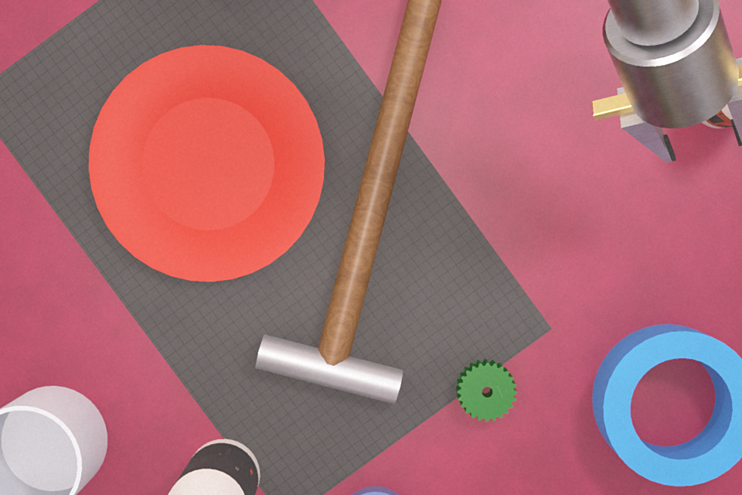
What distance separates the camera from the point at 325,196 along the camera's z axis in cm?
99.6

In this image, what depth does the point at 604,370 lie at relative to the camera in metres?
0.983

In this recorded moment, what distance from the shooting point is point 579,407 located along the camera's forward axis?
3.296ft

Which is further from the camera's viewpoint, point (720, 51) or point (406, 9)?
point (406, 9)

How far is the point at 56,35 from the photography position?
0.989 m

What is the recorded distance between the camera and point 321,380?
0.979 metres

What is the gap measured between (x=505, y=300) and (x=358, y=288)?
117mm

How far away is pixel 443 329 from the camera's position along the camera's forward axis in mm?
1001

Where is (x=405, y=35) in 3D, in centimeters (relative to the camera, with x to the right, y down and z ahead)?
(2.6, -15.9, 96.7)

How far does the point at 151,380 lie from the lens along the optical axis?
3.292 ft

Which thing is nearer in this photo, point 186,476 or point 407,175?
point 186,476

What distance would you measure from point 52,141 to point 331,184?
8.58 inches

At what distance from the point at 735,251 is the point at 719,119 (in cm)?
11.5

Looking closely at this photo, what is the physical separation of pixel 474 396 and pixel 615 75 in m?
0.269

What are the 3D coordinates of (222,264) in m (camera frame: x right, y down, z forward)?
(-0.114, 0.013, 0.986)

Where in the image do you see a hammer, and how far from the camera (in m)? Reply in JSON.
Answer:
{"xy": [364, 233], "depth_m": 0.972}

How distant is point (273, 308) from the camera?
100.0 cm
